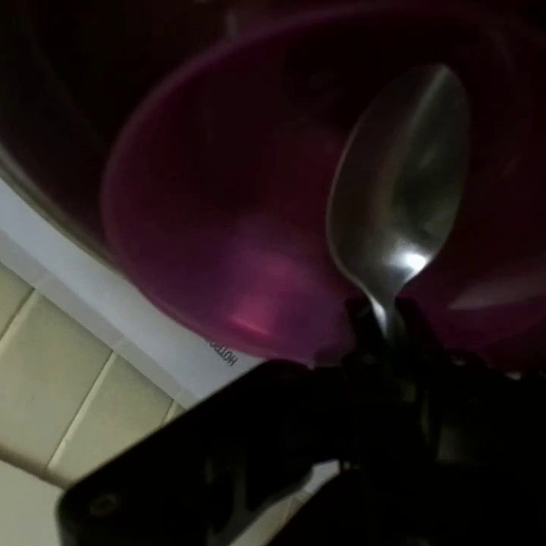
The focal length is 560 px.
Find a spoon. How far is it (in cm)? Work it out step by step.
Position in the image: (402, 174)
Edges: (335, 174), (456, 216)
Size in the image = √((456 - 335)² + (216 - 174)²) = 128 px
Real size ≈ 3.5 cm
Distance from the camera = focal length · real size / size in the image = 560 · 3.5 / 128 = 15.3 cm
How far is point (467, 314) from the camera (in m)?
0.160
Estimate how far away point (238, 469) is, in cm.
10.4
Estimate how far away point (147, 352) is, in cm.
33.0
